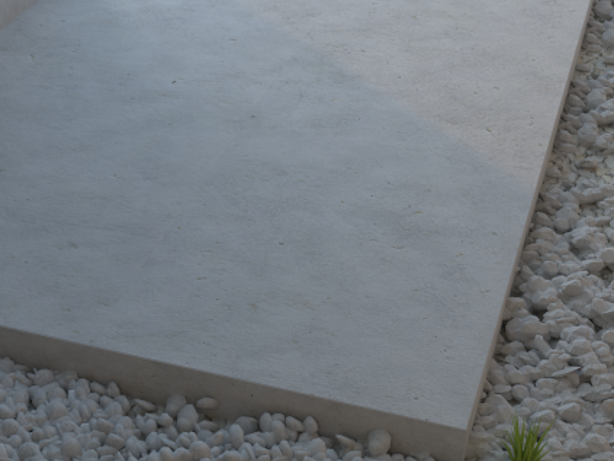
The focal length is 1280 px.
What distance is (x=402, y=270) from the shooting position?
282cm

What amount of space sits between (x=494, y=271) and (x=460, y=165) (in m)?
0.45

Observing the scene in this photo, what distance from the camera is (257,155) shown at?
3.22 meters

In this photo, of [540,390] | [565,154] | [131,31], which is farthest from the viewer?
[131,31]

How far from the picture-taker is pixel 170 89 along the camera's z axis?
350cm

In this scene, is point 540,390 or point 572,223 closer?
point 540,390

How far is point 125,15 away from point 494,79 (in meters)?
1.14

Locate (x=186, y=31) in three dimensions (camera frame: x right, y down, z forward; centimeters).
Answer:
(-36, -60, 381)

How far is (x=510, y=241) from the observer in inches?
115

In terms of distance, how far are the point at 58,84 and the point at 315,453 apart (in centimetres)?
154

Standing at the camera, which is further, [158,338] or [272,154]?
[272,154]

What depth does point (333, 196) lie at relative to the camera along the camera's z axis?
3.07 metres

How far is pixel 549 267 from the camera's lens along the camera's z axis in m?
2.94

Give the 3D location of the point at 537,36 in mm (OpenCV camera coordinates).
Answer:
(687, -578, 3842)

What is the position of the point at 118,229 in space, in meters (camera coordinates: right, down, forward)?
(-0.43, 0.00, 2.92)

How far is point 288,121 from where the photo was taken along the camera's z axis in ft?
11.1

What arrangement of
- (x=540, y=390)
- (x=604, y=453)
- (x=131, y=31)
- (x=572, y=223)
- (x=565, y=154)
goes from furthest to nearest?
(x=131, y=31) > (x=565, y=154) > (x=572, y=223) > (x=540, y=390) > (x=604, y=453)

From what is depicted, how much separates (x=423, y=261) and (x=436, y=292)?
0.37ft

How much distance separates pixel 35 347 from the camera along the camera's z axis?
2.62 meters

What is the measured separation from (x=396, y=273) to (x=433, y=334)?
22 cm

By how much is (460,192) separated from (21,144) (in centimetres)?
111

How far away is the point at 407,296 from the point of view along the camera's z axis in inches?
108
